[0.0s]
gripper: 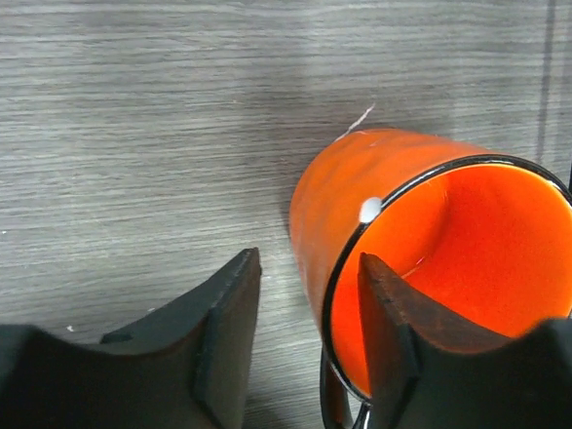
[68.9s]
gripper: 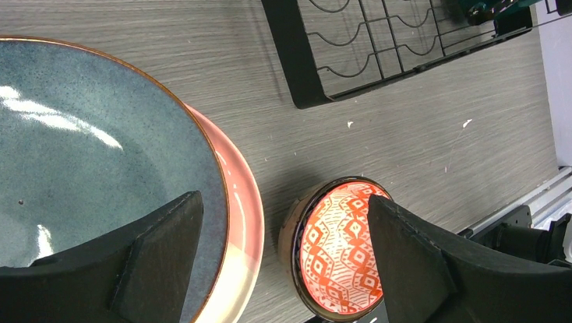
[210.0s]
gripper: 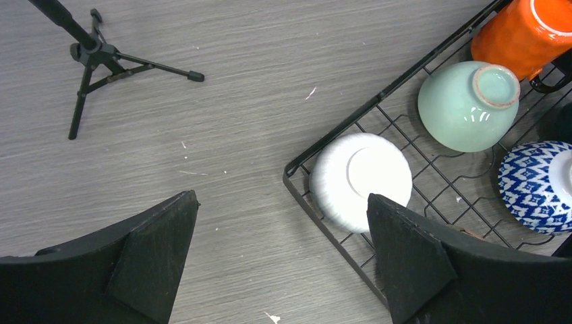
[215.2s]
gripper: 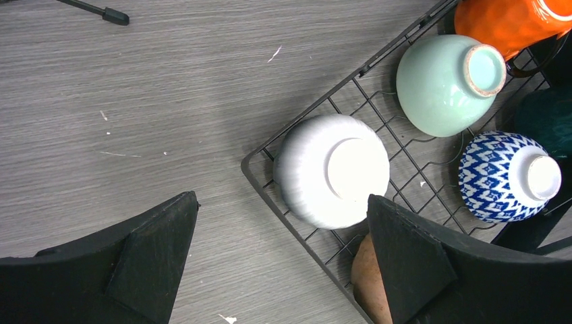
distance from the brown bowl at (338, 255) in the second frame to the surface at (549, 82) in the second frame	65 cm
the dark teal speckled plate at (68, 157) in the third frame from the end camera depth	21 cm
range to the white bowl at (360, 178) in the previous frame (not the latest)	29 cm
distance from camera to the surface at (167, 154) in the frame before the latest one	38 cm
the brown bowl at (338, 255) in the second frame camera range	30 cm
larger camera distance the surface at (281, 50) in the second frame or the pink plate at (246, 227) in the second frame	The surface at (281, 50) in the second frame
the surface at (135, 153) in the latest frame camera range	29 cm
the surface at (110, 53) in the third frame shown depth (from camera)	34 cm
